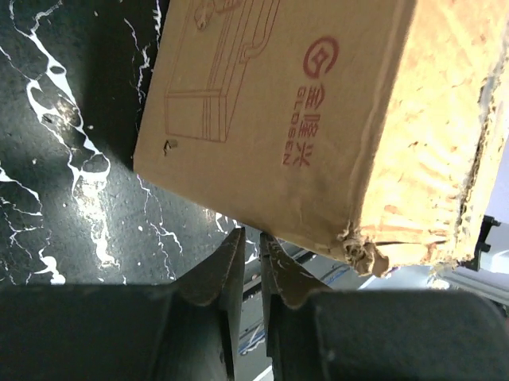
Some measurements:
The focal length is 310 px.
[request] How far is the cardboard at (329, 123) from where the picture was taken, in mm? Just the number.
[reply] 118
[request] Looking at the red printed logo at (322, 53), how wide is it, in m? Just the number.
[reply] 0.017
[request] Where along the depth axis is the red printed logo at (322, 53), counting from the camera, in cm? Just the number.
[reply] 12.4
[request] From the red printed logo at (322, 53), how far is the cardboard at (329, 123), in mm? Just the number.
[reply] 30
